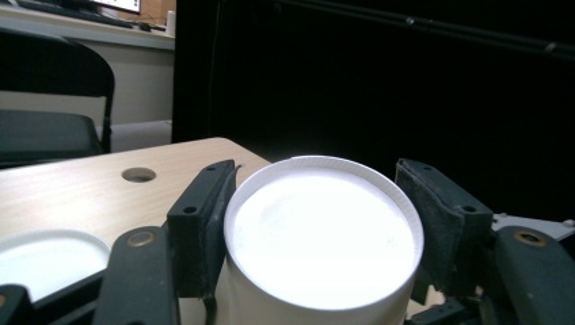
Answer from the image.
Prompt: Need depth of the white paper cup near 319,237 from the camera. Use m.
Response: 0.081 m

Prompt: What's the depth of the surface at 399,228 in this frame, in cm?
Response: 8.2 cm

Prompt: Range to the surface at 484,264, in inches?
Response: 2.7 in

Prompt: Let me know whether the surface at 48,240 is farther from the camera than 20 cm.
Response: No

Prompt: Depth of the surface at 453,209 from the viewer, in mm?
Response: 73 mm

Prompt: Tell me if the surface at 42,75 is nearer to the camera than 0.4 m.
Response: No

